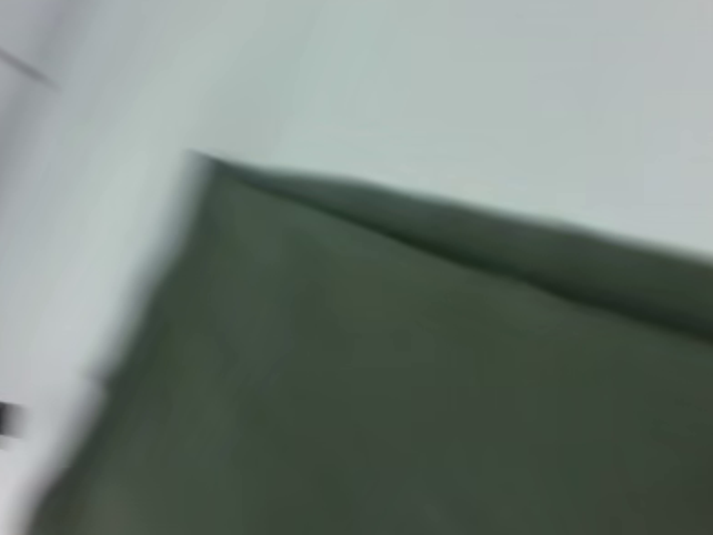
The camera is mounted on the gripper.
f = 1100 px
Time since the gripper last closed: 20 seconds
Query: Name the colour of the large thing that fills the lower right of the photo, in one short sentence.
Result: It is dark green.
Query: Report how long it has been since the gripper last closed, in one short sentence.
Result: It has been 20 seconds since the gripper last closed.
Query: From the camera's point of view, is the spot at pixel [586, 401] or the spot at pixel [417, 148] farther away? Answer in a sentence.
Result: Between the spot at pixel [417, 148] and the spot at pixel [586, 401], the object deeper in the scene is the spot at pixel [417, 148].
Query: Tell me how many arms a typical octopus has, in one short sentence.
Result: A typical octopus has eight arms.
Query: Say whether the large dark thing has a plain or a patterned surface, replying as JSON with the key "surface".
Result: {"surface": "plain"}
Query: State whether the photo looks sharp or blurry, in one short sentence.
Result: The photo looks blurry.
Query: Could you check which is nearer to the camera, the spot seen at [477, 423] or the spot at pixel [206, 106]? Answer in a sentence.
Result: Looking at the spot seen at [477, 423] and the spot at pixel [206, 106], what sits nearer the lens is the spot seen at [477, 423].
